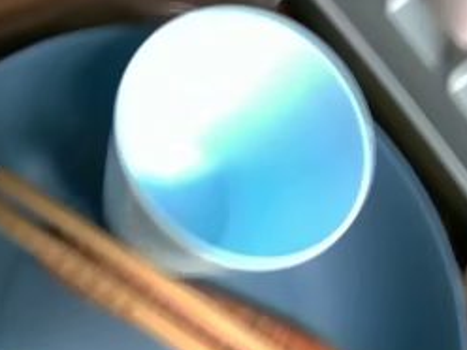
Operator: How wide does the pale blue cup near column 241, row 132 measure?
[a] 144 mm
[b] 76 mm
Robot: b
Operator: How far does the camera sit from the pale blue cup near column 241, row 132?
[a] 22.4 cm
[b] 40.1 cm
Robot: a
